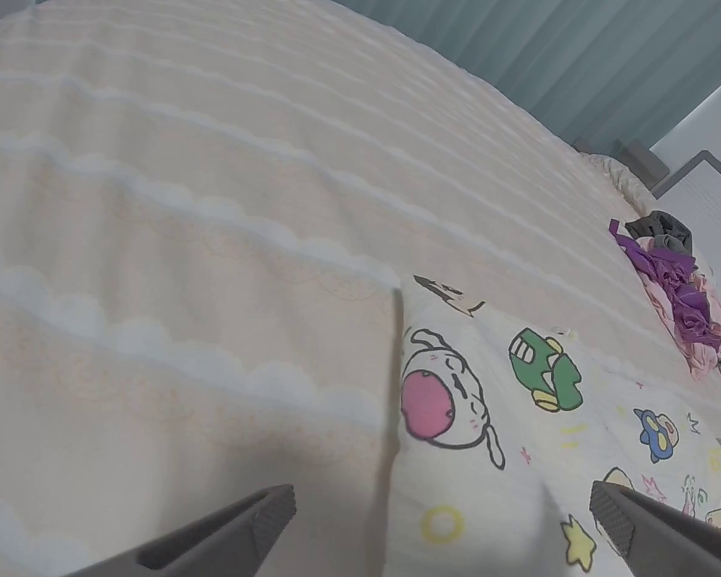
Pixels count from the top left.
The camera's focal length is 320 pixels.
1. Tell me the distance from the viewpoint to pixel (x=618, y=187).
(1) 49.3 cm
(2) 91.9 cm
(2)
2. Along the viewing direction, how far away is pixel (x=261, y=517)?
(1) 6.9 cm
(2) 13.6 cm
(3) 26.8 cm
(1)
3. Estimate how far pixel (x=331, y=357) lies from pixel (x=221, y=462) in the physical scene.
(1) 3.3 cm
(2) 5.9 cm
(2)
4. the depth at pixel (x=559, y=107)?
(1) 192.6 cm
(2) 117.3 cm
(2)
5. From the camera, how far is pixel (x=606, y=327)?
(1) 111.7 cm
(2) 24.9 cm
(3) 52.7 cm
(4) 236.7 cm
(2)
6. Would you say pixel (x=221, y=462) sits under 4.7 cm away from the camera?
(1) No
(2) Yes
(1)
